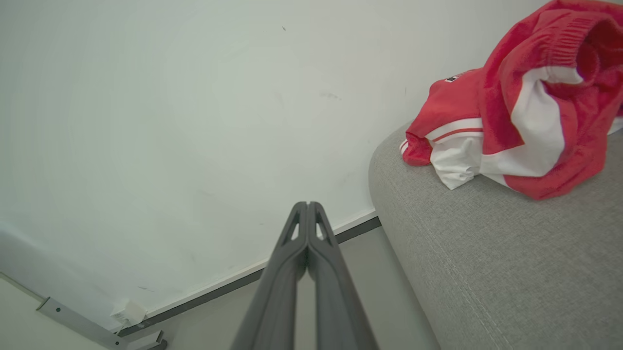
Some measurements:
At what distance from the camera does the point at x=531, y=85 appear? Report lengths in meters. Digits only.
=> 0.167
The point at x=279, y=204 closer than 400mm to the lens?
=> No
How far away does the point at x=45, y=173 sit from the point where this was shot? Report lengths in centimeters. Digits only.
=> 62.4
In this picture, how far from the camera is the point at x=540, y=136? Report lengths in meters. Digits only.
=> 0.167
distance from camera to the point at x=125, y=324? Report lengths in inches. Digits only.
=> 35.7
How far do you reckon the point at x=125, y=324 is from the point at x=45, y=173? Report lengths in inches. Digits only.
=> 25.1
